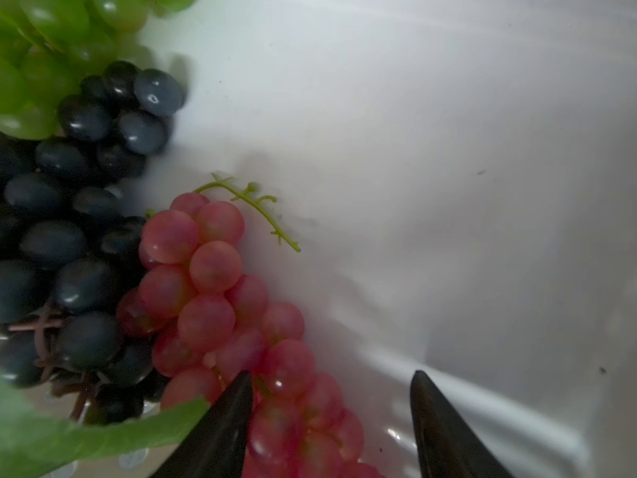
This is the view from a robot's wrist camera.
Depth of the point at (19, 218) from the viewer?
Approximately 0.101 m.
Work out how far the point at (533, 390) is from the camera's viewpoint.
0.095 m or so.
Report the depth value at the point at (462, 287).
The camera is 0.100 m from the point at (462, 287).
